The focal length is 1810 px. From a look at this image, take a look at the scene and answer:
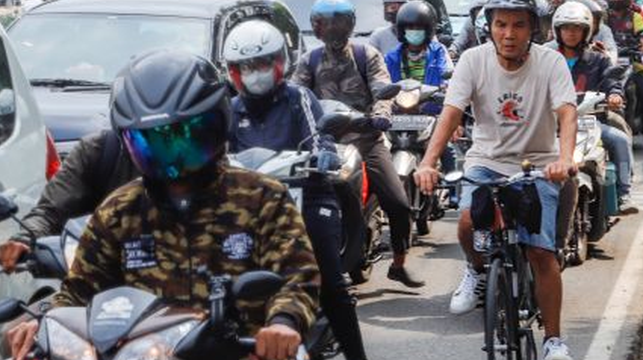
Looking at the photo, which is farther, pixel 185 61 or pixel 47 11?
pixel 47 11

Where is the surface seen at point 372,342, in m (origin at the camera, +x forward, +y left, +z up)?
(9.29, -0.26, -0.83)

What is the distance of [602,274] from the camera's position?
37.1ft

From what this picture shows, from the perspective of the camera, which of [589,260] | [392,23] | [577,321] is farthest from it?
[392,23]

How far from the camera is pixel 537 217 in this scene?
7.44 metres

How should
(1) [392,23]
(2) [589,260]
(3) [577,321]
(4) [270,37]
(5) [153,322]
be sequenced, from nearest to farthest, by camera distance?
(5) [153,322] → (4) [270,37] → (3) [577,321] → (2) [589,260] → (1) [392,23]

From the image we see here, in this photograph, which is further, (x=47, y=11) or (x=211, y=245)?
(x=47, y=11)

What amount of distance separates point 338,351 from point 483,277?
0.90 metres

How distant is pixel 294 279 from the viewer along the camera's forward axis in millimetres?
4303

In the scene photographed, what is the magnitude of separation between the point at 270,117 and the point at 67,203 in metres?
2.04

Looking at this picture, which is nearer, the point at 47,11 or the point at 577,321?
the point at 577,321

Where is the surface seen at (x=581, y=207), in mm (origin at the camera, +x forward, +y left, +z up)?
(11371, -1635, -176)

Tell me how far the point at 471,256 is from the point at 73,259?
3.85m

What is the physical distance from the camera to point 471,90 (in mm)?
8022

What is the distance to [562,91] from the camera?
25.8 ft

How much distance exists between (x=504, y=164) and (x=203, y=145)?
13.1 feet

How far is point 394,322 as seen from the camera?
983 cm

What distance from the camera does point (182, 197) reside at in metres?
4.30

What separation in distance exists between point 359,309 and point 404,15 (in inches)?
110

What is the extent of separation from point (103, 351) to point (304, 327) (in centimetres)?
56

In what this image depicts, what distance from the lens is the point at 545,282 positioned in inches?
301

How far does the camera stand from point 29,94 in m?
7.22

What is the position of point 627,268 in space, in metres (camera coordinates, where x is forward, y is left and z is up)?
(11.52, -1.95, -0.56)
